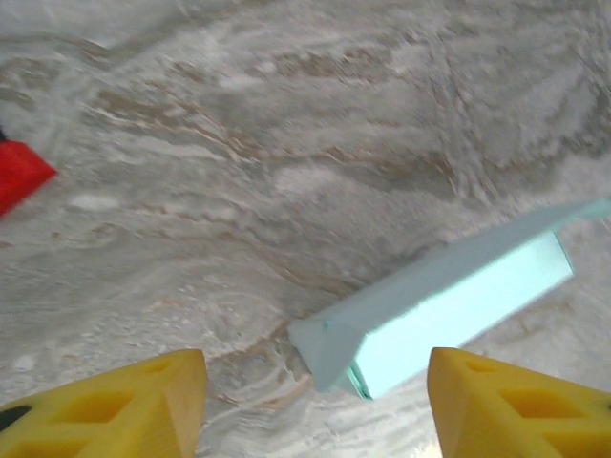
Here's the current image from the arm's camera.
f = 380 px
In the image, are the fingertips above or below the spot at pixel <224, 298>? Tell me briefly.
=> The fingertips appear below the spot at pixel <224, 298> in the image.
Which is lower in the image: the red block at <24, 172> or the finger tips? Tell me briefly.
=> In the image, the finger tips appear lower than the red block at <24, 172>.
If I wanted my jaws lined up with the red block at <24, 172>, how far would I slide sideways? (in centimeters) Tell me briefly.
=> Roughly 20.0 cm to the left.
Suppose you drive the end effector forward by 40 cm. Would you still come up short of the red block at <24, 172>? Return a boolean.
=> False
